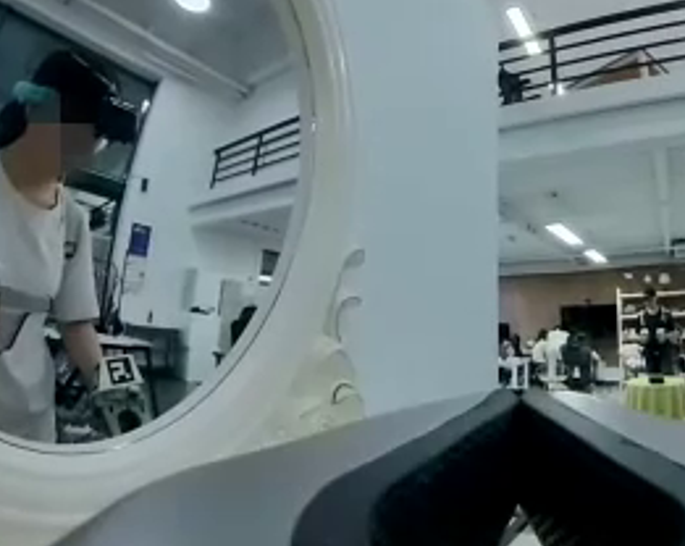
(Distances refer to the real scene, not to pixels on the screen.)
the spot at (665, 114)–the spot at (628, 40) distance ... 0.930 meters
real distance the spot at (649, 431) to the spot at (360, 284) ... 0.474 meters
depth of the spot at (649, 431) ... 0.069 meters
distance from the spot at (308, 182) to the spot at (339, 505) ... 0.476 meters
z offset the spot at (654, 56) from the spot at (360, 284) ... 1.654 meters
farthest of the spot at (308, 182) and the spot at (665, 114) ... the spot at (665, 114)
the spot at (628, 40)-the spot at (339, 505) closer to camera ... the spot at (339, 505)
